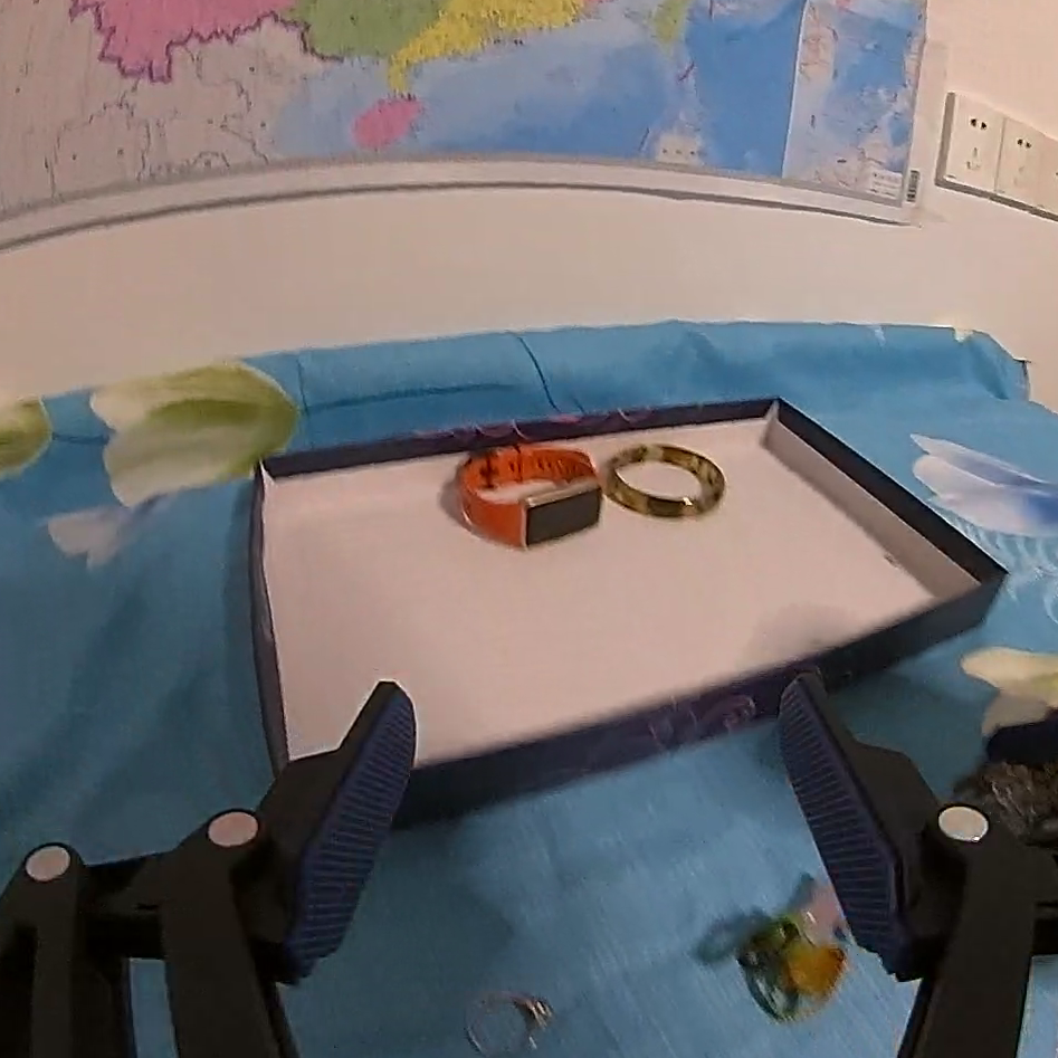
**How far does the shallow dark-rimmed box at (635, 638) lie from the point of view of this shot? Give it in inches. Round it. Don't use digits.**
ten inches

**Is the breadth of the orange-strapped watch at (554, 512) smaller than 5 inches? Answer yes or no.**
yes

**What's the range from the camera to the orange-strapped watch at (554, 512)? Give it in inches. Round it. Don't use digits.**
twelve inches

